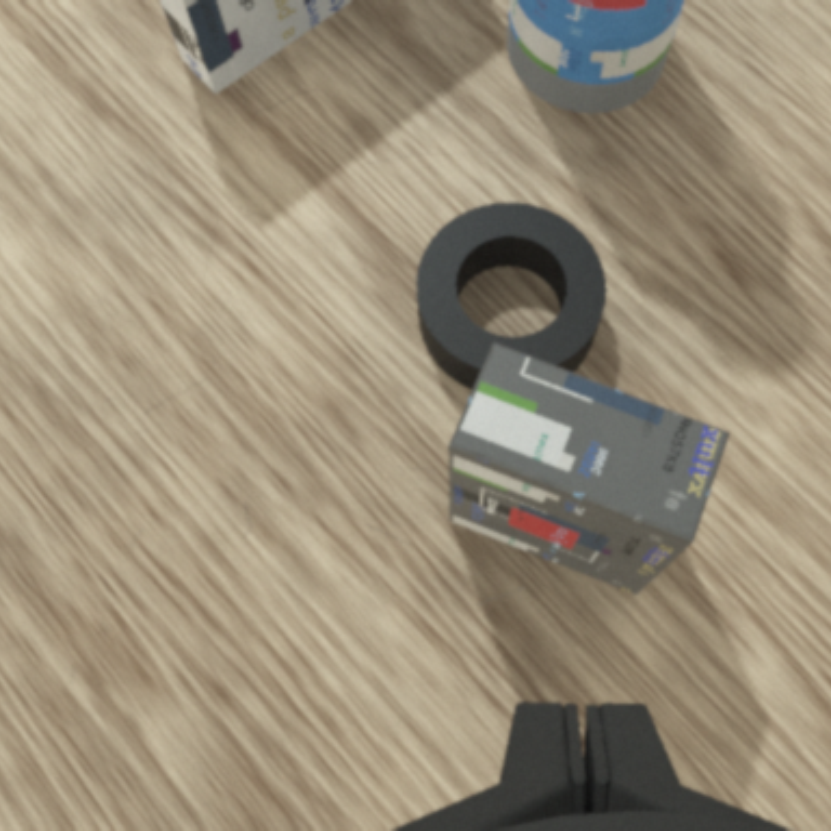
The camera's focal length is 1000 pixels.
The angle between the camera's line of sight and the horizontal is 71 deg.
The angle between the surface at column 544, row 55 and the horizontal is 90 deg.
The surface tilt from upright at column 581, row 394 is 90 deg.
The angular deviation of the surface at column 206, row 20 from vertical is 0 deg.
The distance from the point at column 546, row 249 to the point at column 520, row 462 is 98mm.
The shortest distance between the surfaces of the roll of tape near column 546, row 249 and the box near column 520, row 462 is 14mm.
